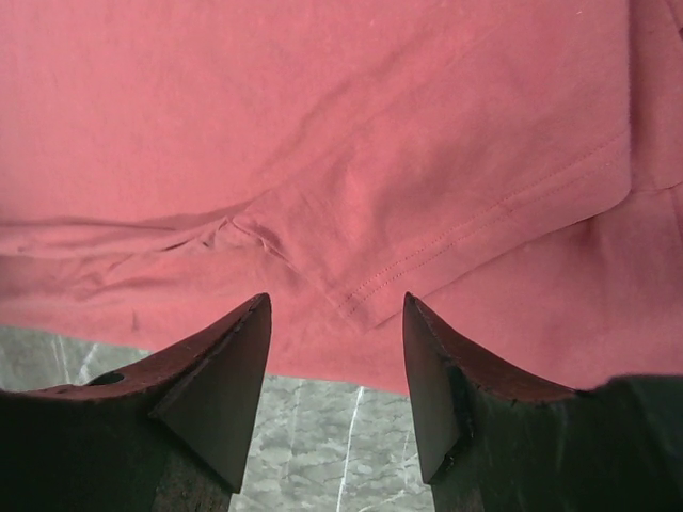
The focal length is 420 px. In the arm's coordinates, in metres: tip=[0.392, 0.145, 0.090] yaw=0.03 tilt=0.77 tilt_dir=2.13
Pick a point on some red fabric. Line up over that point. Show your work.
Red fabric: at (475, 155)
Going straight down, the gripper lands at: (406, 259)
Gap right in the picture ≈ 0.032 m
Gap up in the picture ≈ 0.052 m
Picture right, in the arm's axes = (cos(yaw), sin(yaw)) = (cos(0.03), sin(0.03)) = (1.000, 0.030)
Picture up, in the arm's axes = (-sin(yaw), cos(yaw)) = (-0.030, 1.000)
Move = gap right × picture right + gap up × picture up = 0.032 × (1.000, 0.030) + 0.052 × (-0.030, 1.000) = (0.030, 0.053) m
New position = tip + move = (0.392, 0.145) + (0.030, 0.053) = (0.422, 0.198) m
Distance to move = √(0.030² + 0.053²) = 0.061 m
Already lined up (within 0.02 m)? 0.061 ≥ 0.02, so no
